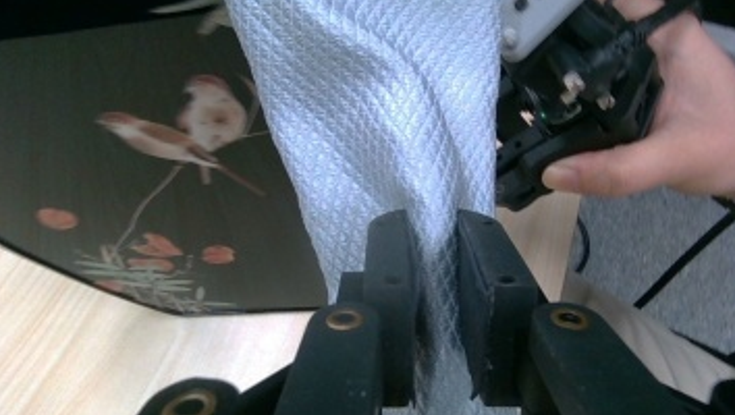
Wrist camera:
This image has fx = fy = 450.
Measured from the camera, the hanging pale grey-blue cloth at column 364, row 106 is 94mm away.
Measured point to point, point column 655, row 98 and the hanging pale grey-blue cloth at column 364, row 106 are 156mm apart.
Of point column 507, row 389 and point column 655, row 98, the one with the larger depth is point column 655, row 98.
